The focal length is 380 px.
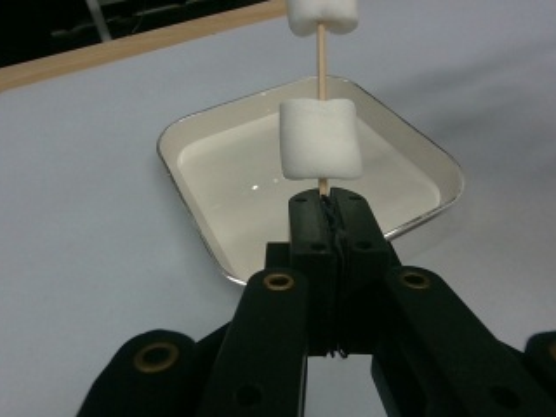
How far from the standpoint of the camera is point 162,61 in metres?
0.35

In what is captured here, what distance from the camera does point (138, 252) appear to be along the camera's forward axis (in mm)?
209

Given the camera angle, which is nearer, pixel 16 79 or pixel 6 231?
pixel 6 231

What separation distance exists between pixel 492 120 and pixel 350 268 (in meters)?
0.26

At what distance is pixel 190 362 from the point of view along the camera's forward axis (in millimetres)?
56

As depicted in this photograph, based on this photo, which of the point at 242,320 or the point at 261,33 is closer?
the point at 242,320

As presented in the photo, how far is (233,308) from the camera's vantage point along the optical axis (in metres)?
0.18

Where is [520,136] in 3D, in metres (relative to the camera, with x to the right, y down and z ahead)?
(0.172, -0.051, 0.261)

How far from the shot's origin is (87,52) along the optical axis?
40.6 cm

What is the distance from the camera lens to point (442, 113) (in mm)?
281

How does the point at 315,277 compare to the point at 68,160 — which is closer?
the point at 315,277

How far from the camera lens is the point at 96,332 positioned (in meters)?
0.18

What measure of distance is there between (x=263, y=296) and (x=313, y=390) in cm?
11.1

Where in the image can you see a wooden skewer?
(320,56)

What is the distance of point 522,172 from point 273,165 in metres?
0.16

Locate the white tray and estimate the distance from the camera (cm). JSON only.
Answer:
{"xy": [442, 164], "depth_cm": 22.3}

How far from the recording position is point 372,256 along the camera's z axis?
0.07 m

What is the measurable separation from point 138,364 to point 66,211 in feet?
0.68

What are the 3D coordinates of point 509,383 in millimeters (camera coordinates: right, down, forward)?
(30, 23, 47)
